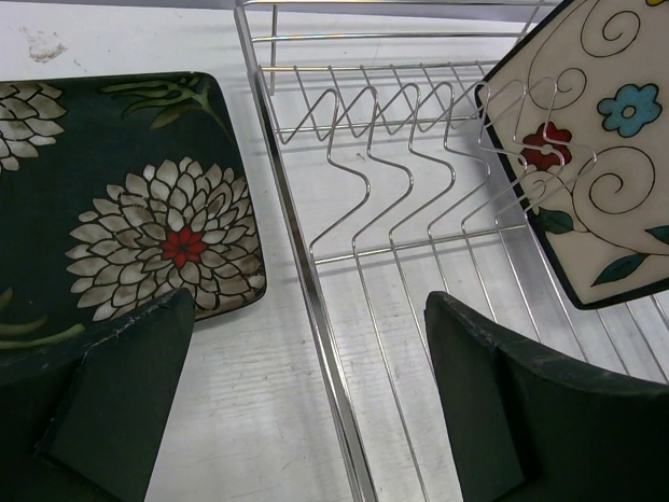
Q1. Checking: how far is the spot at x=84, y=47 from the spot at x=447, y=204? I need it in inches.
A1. My estimate is 12.9 in.

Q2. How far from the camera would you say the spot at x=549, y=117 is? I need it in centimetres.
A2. Somewhere near 32.8 cm.

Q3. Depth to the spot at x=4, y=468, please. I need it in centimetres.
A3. That's 6.4 cm.

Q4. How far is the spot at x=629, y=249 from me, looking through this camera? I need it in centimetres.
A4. 28.6 cm or so.

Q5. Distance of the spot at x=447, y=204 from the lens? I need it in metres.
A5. Close to 0.362 m.

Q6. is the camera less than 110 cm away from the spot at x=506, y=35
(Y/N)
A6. Y

